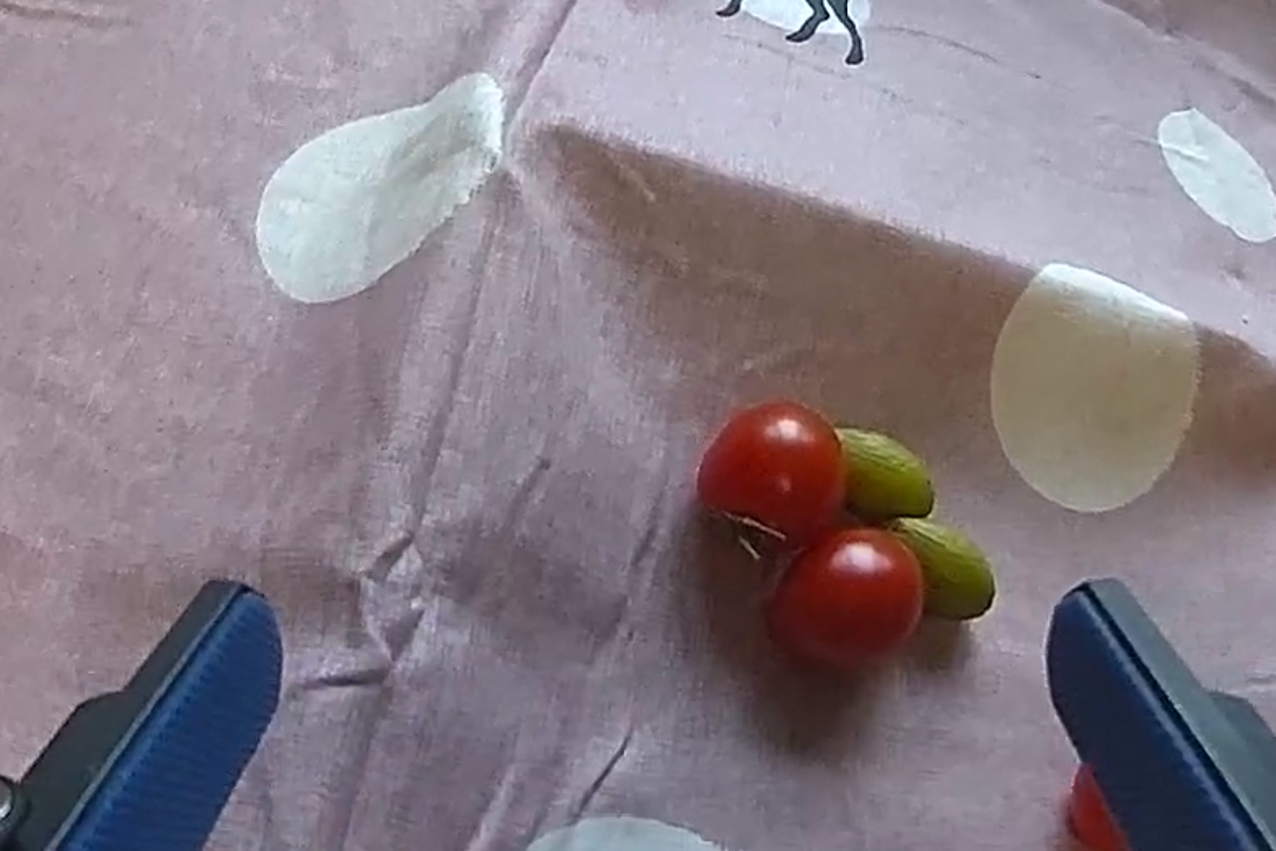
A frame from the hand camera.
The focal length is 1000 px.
The estimated depth of the red cherry tomato at (841, 607) from the camera is seven inches.
